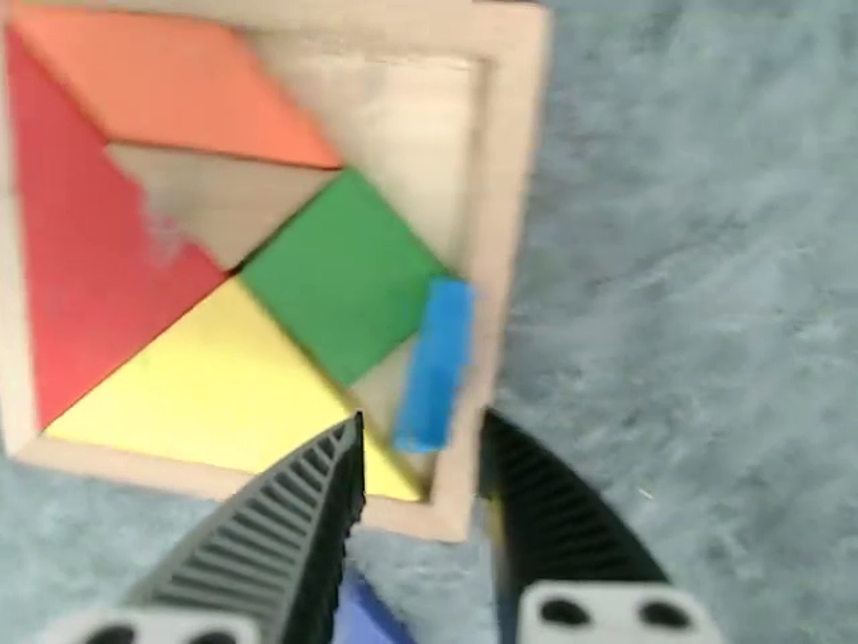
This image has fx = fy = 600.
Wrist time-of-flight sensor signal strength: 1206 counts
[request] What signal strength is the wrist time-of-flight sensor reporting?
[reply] The sensor is reporting a signal strength of 1206 counts.
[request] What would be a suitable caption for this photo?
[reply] A robot gripper reaches over a wooden tray of colourful geometric puzzle pieces.
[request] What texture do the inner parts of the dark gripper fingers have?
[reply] Parallel ridges
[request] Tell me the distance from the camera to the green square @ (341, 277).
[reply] 13.8 cm
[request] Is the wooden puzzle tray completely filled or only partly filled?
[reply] The tray is only partly filled, with some bare wood still showing.
